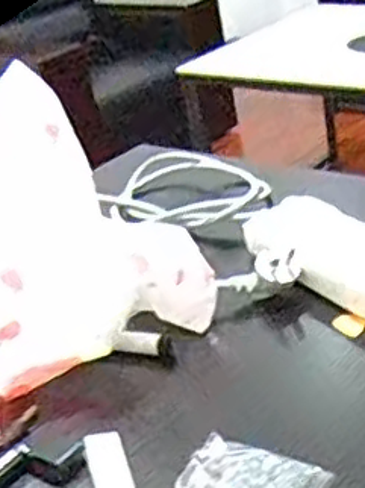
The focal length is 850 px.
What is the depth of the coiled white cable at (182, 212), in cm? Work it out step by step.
Edges: (99, 193), (251, 216)
Physical size: about 15.5 cm
Apparent size = sqrt((251 - 99)^2 + (216 - 193)^2) = 154 px
Distance from the camera = focal length * physical size / apparent size = 850 * 15.5 / 154 = 85.6 cm
